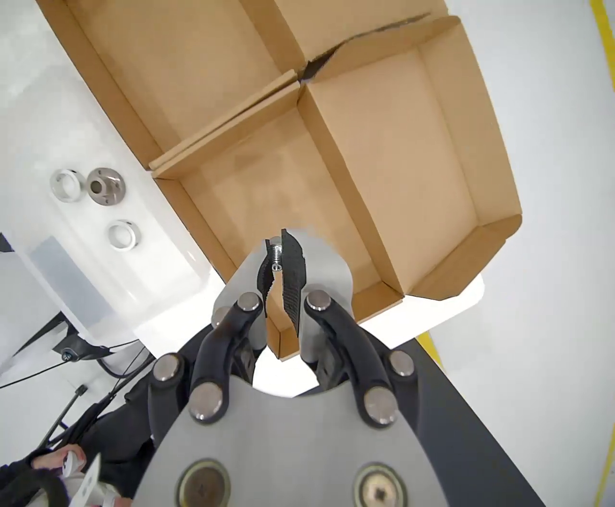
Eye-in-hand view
What distance is there between the point at (53,235) and the point at (115,281)? Measure in inches. -> 4.6
What distance separates the point at (191,40) from the camera? Measure in inches. -> 11.6
What's the z-distance of the point at (53,235) from the camera? Measure in inches. -> 13.9
Please give distance of the point at (135,453) from the point at (116,399). Measure in inches. -> 18.5
